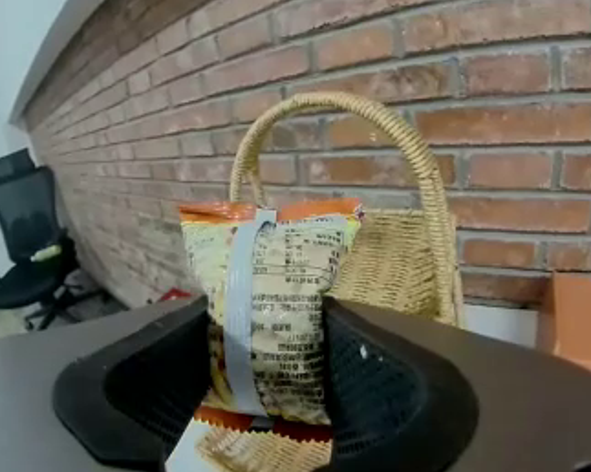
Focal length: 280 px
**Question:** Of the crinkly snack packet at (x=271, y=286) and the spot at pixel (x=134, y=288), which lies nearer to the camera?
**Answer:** I'd say the crinkly snack packet at (x=271, y=286).

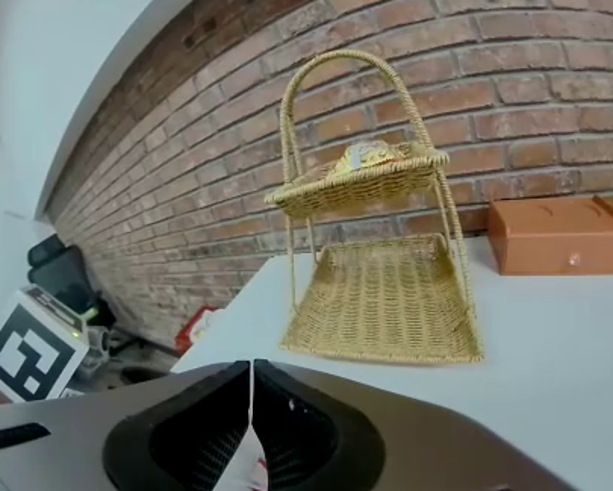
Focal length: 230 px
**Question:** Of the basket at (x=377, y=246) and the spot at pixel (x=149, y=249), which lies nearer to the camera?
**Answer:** I'd say the basket at (x=377, y=246).

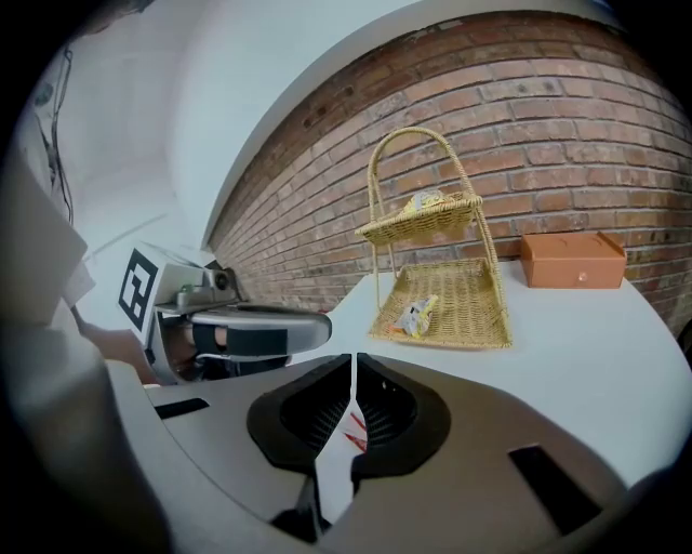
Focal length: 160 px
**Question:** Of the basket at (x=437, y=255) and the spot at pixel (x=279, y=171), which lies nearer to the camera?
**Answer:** I'd say the basket at (x=437, y=255).

